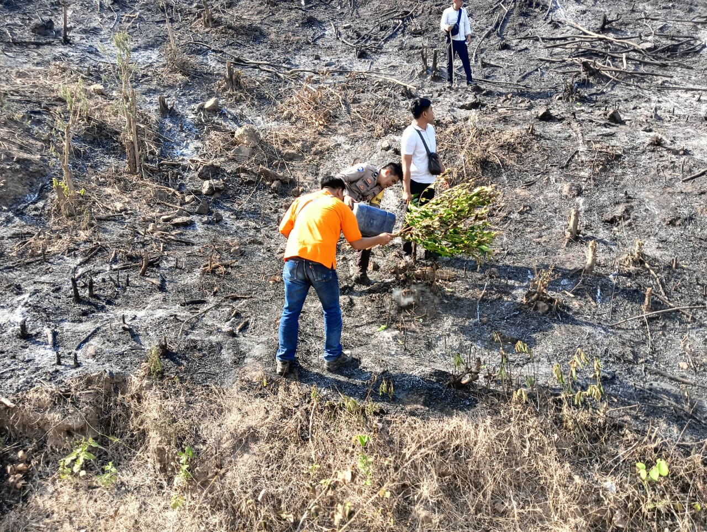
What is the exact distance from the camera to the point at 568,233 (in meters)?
6.01

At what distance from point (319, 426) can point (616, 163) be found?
4884 mm

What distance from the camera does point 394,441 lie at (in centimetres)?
423

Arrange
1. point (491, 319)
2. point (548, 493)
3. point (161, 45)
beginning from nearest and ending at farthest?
point (548, 493)
point (491, 319)
point (161, 45)

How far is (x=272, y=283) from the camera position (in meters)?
5.76

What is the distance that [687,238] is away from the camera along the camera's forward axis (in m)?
5.87

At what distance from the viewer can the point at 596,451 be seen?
165 inches

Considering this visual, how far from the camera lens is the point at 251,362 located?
4.81 m

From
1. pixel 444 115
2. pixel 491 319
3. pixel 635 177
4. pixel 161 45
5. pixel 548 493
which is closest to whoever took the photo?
pixel 548 493

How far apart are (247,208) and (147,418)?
321 cm

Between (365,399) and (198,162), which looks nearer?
(365,399)

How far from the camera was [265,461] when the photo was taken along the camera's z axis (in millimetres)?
4188

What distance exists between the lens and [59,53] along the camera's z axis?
30.0 feet

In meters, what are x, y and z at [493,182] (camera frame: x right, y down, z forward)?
(1.69, -1.01, 7.00)

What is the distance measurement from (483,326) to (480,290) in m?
0.51

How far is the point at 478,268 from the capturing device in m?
5.81

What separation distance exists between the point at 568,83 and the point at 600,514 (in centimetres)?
642

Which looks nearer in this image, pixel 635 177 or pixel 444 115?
pixel 635 177

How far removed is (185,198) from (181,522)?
13.0ft

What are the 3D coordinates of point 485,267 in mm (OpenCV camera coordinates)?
(1336, 11, 5863)

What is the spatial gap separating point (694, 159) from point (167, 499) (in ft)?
21.6

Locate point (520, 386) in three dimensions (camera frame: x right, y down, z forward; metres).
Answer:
(1.30, 0.95, 4.55)
